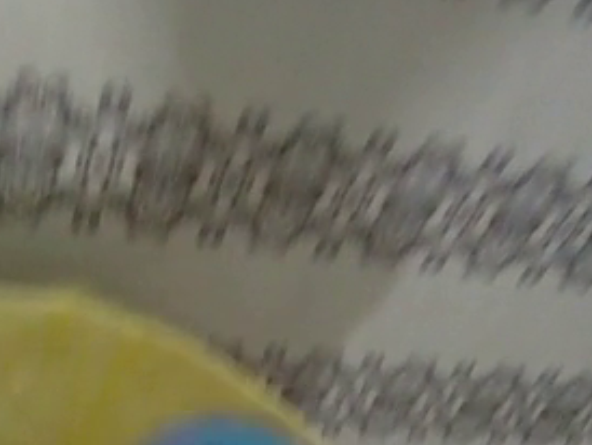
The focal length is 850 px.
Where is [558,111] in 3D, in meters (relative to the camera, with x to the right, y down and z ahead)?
(0.113, -0.047, 0.409)

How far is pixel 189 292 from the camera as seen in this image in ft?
1.373

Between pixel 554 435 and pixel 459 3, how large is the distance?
0.332m

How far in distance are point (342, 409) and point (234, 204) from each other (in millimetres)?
175

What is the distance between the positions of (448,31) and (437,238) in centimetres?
11.0

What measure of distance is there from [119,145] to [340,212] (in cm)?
11.2

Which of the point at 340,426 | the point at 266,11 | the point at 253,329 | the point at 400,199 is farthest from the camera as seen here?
the point at 340,426

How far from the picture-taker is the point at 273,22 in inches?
13.51

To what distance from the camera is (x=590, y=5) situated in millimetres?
379

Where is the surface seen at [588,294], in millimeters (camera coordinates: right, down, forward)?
(157, 41, 495)

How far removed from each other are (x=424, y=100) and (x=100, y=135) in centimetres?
13.8

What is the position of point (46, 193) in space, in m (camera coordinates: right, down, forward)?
(-0.107, -0.013, 0.361)

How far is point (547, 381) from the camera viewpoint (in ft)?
1.766

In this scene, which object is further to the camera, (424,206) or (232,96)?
(424,206)

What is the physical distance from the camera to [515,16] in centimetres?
37.2

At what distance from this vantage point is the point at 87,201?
36.9cm

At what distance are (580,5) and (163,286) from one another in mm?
212

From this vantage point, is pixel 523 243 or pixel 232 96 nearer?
pixel 232 96

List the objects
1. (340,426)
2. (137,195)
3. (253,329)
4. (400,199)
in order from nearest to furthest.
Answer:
(137,195) < (400,199) < (253,329) < (340,426)

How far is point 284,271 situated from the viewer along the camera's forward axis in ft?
1.397

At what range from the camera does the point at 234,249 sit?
409 mm

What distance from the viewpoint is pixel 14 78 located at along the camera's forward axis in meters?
0.325
